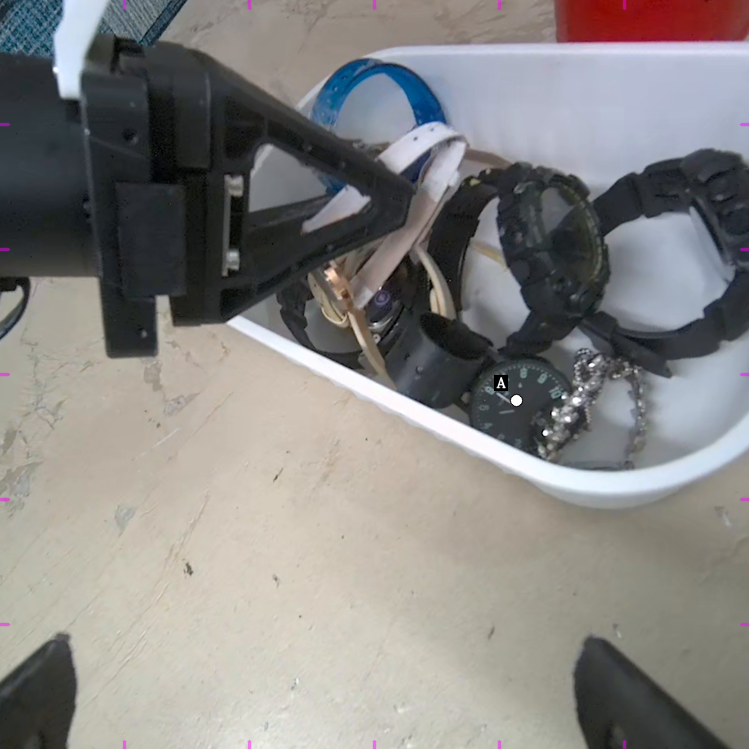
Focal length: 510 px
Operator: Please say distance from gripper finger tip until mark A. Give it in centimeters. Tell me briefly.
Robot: 13.7 cm.
